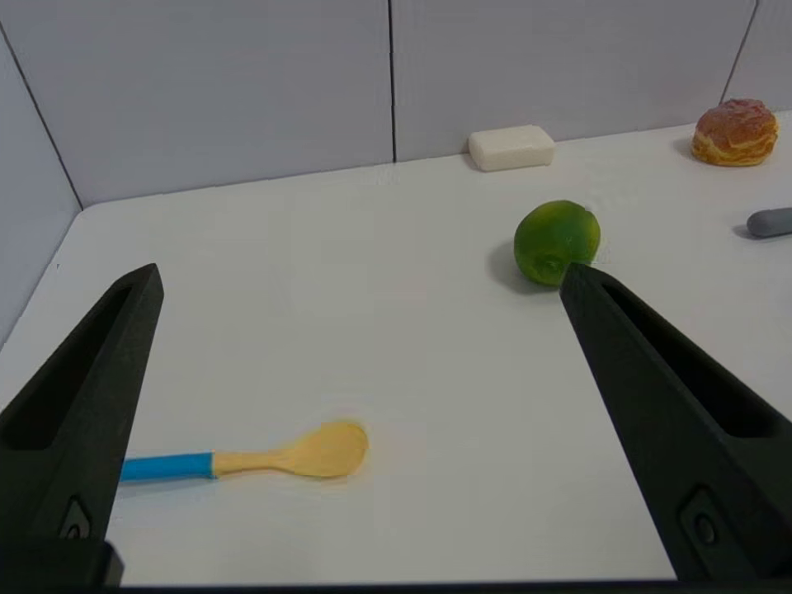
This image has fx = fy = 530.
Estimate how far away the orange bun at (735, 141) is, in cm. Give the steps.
Physical size: about 6.9 cm
Endpoints: (735, 99), (735, 165)
Size in the image = 165 - 99 = 66 px
Depth = focal length * physical size / size in the image = 530 * 6.9 / 66 = 55.4 cm
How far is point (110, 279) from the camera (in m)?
0.539
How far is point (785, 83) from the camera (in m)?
0.641
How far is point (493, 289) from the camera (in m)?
0.462
